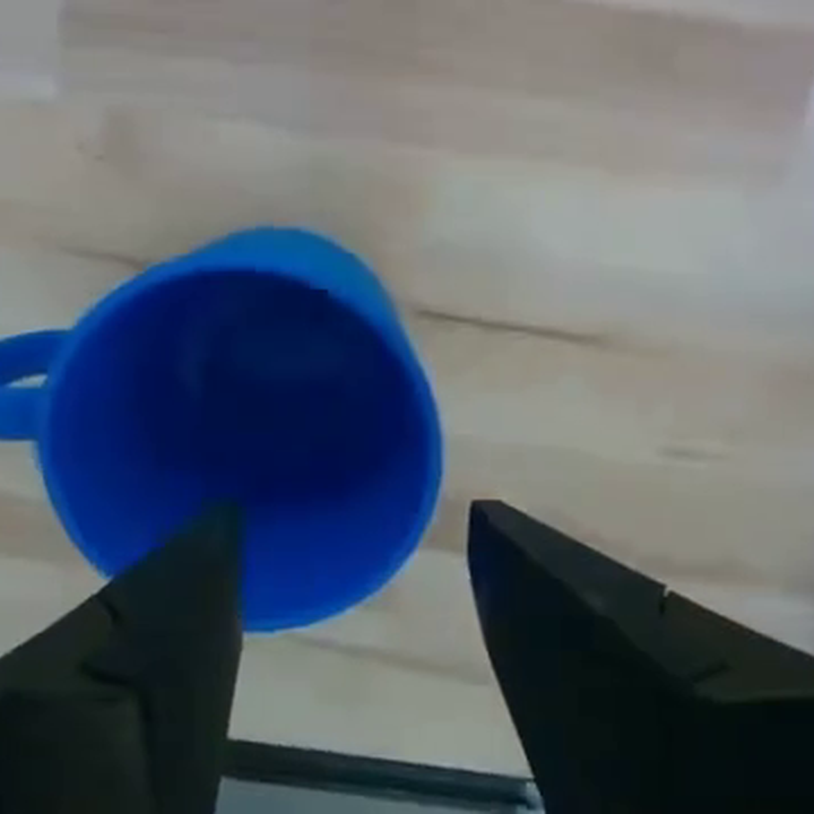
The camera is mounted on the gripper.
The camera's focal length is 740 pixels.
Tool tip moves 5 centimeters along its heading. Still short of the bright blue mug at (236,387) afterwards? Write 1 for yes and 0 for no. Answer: 1
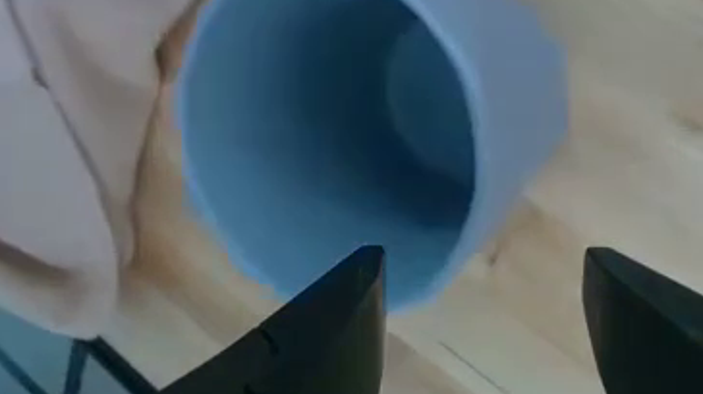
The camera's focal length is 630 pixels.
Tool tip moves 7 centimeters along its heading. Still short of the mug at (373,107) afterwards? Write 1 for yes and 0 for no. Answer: 1
